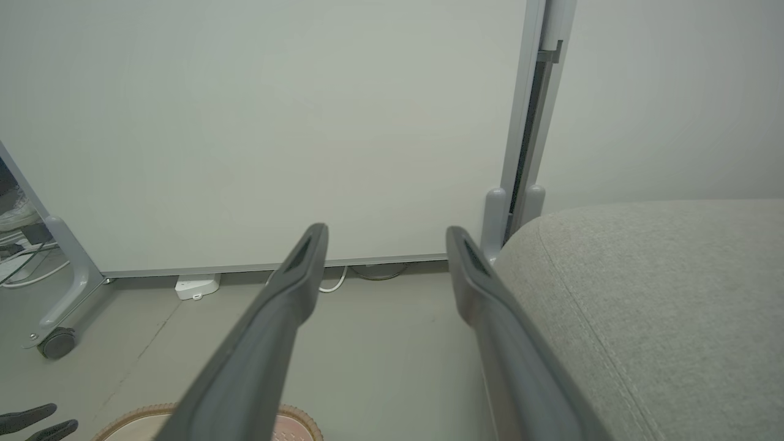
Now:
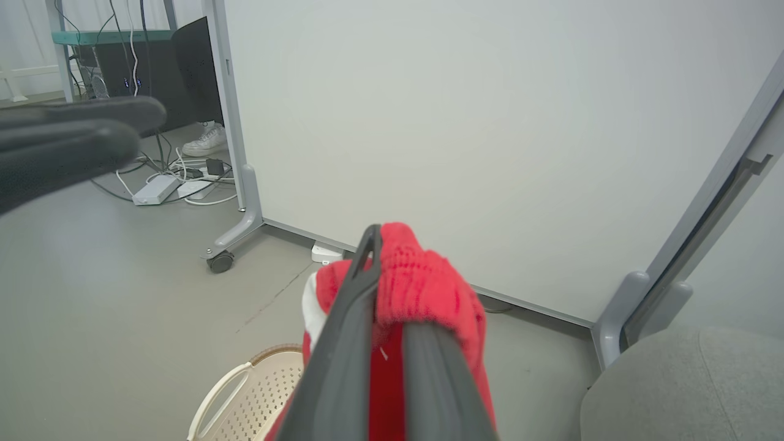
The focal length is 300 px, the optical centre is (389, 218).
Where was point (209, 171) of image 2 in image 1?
[32, 241]
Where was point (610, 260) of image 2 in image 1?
[468, 187]
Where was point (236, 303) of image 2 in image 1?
[89, 384]
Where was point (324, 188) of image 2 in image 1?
[154, 213]
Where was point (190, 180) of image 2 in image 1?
[6, 260]
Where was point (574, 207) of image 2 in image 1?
[415, 146]
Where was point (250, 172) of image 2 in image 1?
[58, 223]
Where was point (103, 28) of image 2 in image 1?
out of view
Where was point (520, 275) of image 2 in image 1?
[398, 231]
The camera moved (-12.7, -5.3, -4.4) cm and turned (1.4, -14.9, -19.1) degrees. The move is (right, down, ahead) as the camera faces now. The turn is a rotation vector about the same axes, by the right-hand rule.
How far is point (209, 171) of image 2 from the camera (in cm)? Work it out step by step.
Same point in image 1: (32, 241)
Lens distortion: too large to triangulate
Depth by eye ~ 123.2 cm
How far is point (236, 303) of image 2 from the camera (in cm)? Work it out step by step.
Same point in image 1: (89, 384)
Lens distortion: too large to triangulate
Depth by eye ~ 72.1 cm
